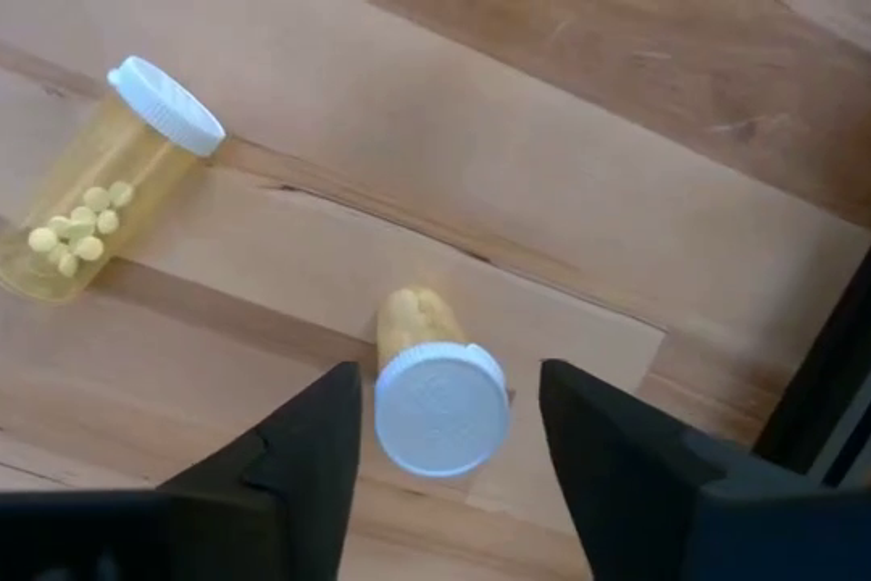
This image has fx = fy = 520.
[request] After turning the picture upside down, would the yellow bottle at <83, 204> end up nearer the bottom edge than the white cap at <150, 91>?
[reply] no
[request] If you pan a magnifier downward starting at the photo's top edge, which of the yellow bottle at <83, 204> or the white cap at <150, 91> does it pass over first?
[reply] the white cap
